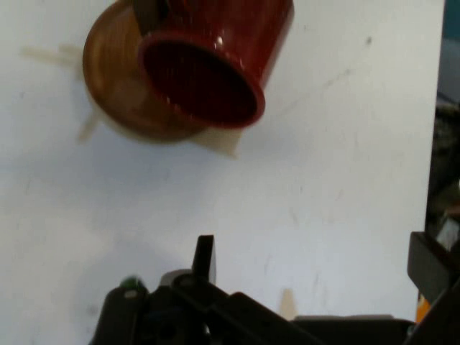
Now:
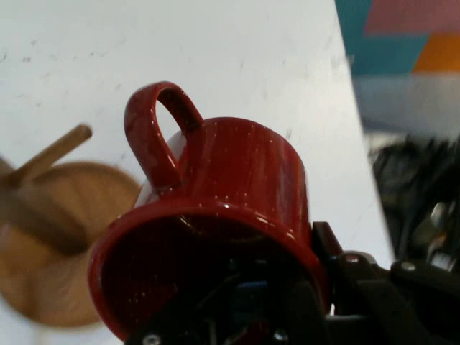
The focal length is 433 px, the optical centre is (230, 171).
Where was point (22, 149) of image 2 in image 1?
out of view
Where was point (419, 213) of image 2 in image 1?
[445, 177]
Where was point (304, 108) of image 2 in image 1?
[390, 21]
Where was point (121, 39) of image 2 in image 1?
out of view
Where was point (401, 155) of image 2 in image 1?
[446, 121]
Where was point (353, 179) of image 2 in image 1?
[418, 99]
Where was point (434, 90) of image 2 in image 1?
out of view
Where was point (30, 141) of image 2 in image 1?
out of view
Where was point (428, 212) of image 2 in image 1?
[454, 179]
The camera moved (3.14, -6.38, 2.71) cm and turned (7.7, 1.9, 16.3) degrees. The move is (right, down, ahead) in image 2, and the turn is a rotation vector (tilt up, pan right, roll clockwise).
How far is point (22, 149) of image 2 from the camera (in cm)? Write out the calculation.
Same point in image 1: out of view, so can't triangulate
Depth by eye ≈ 43.2 cm
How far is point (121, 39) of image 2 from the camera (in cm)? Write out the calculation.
Same point in image 1: out of view, so can't triangulate
Depth by eye ≈ 48.6 cm
